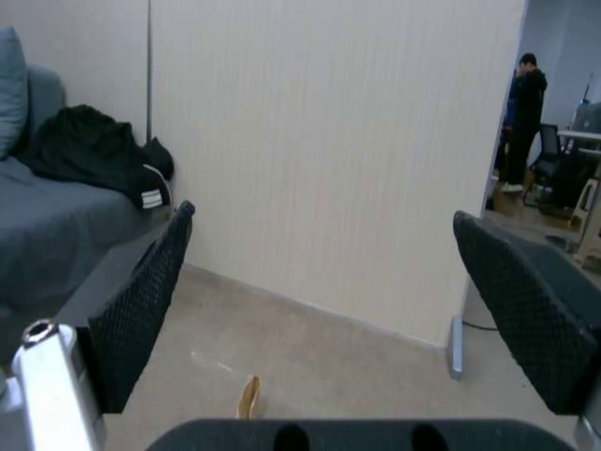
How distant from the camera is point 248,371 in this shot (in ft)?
2.91

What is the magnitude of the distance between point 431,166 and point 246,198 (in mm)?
684

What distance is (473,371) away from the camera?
1.04 metres

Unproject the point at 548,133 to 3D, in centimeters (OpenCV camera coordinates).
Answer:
(313.7, -88.7, 384.2)

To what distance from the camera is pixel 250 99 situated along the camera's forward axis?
3.759 ft

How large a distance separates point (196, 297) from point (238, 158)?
0.43m

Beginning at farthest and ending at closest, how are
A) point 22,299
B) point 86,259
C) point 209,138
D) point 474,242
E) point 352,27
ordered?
point 209,138 > point 352,27 > point 86,259 > point 22,299 > point 474,242

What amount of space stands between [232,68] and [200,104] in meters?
0.17

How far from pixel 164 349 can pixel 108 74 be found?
92.4 centimetres

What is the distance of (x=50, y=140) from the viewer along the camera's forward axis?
1140 millimetres

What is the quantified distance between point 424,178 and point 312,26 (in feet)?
1.80

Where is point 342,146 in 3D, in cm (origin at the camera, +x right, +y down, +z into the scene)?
(14.4, -21.5, 109.6)

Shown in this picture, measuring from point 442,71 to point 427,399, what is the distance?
76.6cm

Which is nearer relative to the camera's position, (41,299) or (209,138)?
(41,299)

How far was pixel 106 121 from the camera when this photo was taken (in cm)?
124.3

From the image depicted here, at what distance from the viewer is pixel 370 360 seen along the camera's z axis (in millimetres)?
1012

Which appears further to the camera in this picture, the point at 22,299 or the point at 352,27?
the point at 352,27

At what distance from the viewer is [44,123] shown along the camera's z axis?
1233 mm

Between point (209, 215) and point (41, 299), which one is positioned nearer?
point (41, 299)

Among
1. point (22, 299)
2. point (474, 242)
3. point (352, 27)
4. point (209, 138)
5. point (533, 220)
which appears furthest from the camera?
point (533, 220)

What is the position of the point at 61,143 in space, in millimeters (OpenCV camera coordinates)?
(-899, -235, 1129)

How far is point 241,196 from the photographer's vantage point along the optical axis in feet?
4.01

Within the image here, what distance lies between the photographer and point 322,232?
3.827 feet
